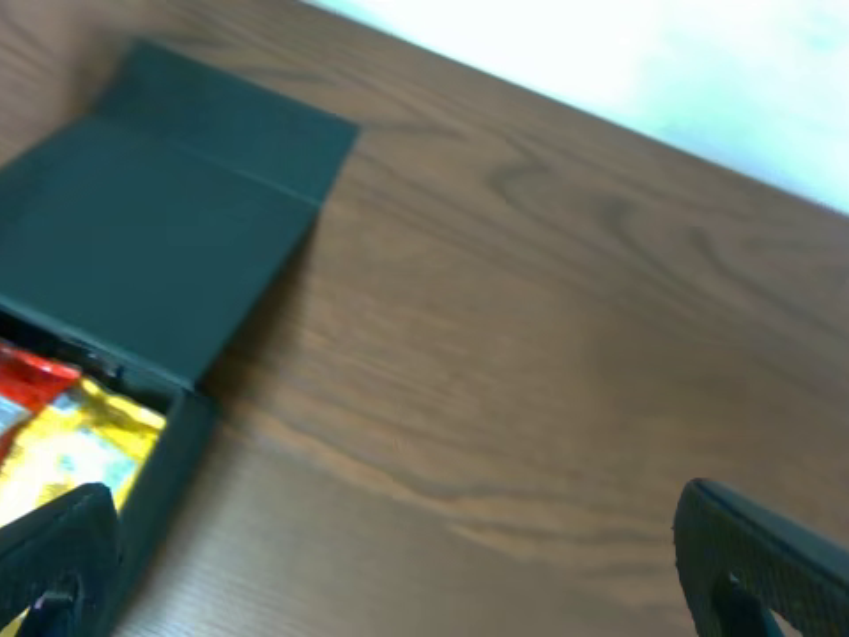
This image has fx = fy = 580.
Input: Is the yellow packet at pixel 84,443 to the gripper's left or to its right?
Output: left
Input: how far do I still have to push forward to be even with the yellow packet at pixel 84,443
In m, please. Just the number.
Output: 0.20
